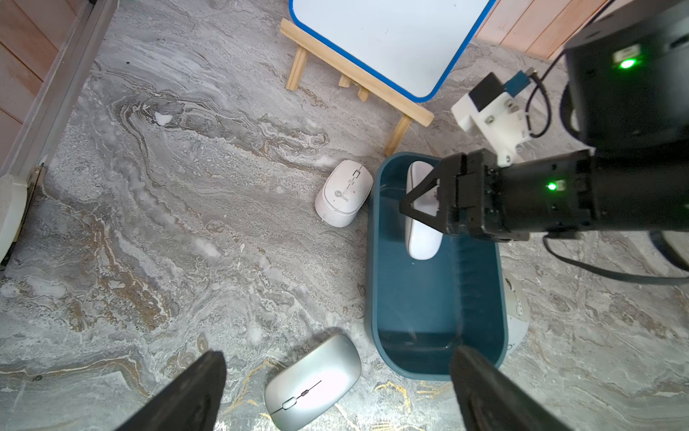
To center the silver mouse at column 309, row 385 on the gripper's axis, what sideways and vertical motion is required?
Left: 32mm, then down: 177mm
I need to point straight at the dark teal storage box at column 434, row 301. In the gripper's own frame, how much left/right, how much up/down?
Right: 128mm, then down: 153mm
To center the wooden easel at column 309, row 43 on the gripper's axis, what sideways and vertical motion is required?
Left: 37mm, then up: 134mm
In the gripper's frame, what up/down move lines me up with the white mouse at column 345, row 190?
Down: 23mm
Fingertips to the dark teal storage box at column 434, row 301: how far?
269mm
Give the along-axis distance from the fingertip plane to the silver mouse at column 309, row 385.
93mm
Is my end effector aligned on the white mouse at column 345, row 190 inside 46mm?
Yep
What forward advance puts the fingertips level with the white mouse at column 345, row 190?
232mm
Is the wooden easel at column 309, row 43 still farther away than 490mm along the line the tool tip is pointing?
Nope
